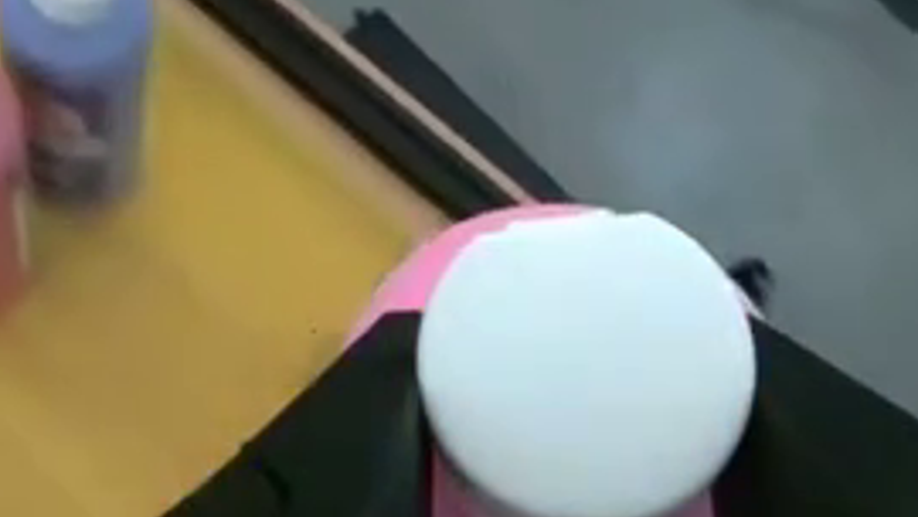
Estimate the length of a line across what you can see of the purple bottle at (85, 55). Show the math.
Actual span ~ 4.3 cm
Opposite edges: (12, 71), (148, 43)
Span in the image = sqrt((148 - 12)**2 + (71 - 43)**2) = 139 px
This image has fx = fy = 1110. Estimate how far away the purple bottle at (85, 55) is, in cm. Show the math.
Depth = focal length * actual span / span in the image = 1110 * 4.3 / 139 = 34.3 cm
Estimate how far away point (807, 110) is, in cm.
171.1
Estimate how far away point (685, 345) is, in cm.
8.9
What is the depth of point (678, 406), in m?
0.087
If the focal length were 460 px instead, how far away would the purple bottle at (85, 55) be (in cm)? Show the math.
Depth = focal length * actual span / span in the image = 460 * 4.3 / 139 = 14.2 cm
